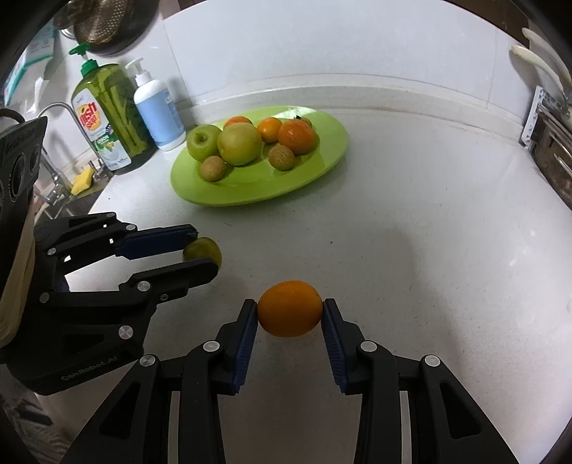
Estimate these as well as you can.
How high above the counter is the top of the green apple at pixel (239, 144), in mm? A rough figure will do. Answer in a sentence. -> Measured up from the counter, the highest point of the green apple at pixel (239, 144) is at 48 millimetres.
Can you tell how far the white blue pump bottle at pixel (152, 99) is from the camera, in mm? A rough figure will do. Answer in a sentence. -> Measured from the camera, the white blue pump bottle at pixel (152, 99) is 237 millimetres away.
